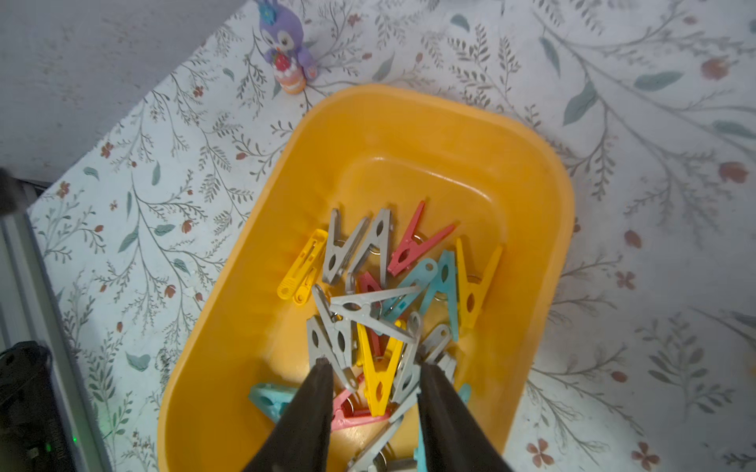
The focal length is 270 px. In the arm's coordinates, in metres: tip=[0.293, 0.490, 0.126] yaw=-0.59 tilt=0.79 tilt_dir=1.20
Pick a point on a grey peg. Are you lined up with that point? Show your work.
Grey peg: at (337, 253)
Spot straight below the gripper: (401, 356)
Offset right in the image ≈ -0.047 m
Offset up in the image ≈ 0.065 m
Image right, in the arm's axes = (cos(yaw), sin(yaw)) = (cos(-0.59), sin(-0.59)) = (0.831, -0.556)
Image up, in the arm's axes = (-sin(yaw), cos(yaw)) = (0.556, 0.831)
Move = offset right × image right + offset up × image up = -0.047 × (0.831, -0.556) + 0.065 × (0.556, 0.831) = (-0.003, 0.080) m
Goal = tip + move = (0.293, 0.490) + (-0.003, 0.080) = (0.290, 0.570) m
Length of the move = √((-0.003)² + 0.080²) = 0.080 m
Lined up (within 0.02 m)? 0.080 ≥ 0.02, so no
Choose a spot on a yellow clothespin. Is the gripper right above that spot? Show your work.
Yellow clothespin: at (473, 290)
Spot straight below the gripper: (401, 356)
Offset right in the image ≈ 0.048 m
Offset up in the image ≈ 0.038 m
Image right, in the arm's axes = (cos(yaw), sin(yaw)) = (cos(-0.59), sin(-0.59)) = (0.831, -0.556)
Image up, in the arm's axes = (-sin(yaw), cos(yaw)) = (0.556, 0.831)
Move = offset right × image right + offset up × image up = 0.048 × (0.831, -0.556) + 0.038 × (0.556, 0.831) = (0.061, 0.005) m
Goal = tip + move = (0.293, 0.490) + (0.061, 0.005) = (0.354, 0.495) m
Length of the move = √(0.061² + 0.005²) = 0.061 m
Lined up (within 0.02 m)? 0.061 ≥ 0.02, so no
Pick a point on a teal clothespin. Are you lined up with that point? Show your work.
Teal clothespin: at (445, 282)
Spot straight below the gripper: (401, 356)
Offset right in the image ≈ 0.030 m
Offset up in the image ≈ 0.043 m
Image right, in the arm's axes = (cos(yaw), sin(yaw)) = (cos(-0.59), sin(-0.59)) = (0.831, -0.556)
Image up, in the arm's axes = (-sin(yaw), cos(yaw)) = (0.556, 0.831)
Move = offset right × image right + offset up × image up = 0.030 × (0.831, -0.556) + 0.043 × (0.556, 0.831) = (0.049, 0.019) m
Goal = tip + move = (0.293, 0.490) + (0.049, 0.019) = (0.342, 0.509) m
Length of the move = √(0.049² + 0.019²) = 0.053 m
Lined up (within 0.02 m)? 0.053 ≥ 0.02, so no
